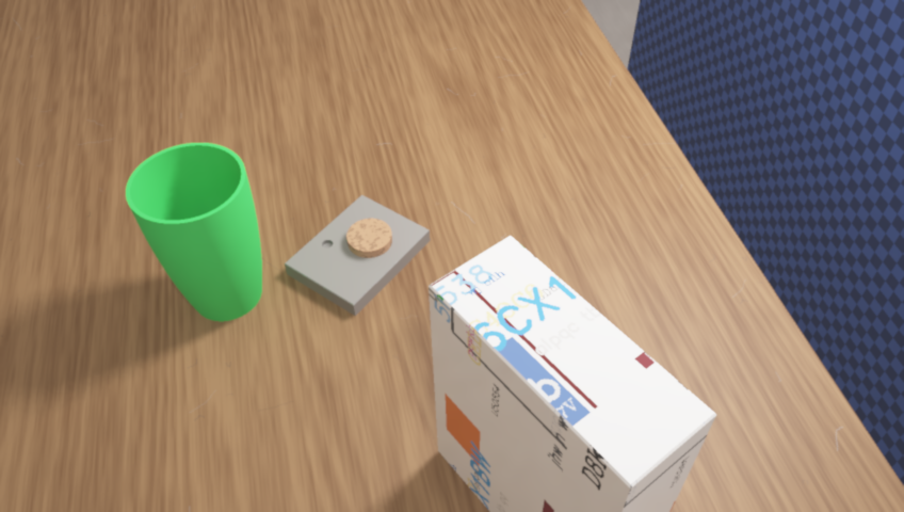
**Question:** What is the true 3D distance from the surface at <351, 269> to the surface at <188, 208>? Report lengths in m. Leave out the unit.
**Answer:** 0.100

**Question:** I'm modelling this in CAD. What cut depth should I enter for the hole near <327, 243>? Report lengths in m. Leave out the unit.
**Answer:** 0.003

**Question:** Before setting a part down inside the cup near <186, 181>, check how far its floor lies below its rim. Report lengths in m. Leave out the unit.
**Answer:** 0.087

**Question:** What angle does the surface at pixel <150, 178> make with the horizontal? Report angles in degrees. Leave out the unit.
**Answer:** 89

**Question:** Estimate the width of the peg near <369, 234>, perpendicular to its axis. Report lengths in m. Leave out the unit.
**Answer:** 0.028

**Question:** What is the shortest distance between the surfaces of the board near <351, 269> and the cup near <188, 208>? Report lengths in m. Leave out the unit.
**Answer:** 0.014

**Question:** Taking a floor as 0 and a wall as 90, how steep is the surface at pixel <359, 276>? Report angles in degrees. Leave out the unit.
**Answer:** 0

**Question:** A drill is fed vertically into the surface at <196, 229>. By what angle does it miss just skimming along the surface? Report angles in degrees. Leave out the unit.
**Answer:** 1

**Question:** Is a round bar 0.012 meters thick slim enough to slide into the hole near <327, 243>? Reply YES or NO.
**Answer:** NO.

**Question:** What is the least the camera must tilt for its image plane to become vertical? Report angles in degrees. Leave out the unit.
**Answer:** 49

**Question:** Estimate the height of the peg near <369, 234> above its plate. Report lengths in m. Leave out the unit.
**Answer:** 0.006

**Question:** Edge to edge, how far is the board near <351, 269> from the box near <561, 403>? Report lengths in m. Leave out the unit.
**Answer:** 0.100

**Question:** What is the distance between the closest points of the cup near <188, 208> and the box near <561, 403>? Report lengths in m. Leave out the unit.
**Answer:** 0.136

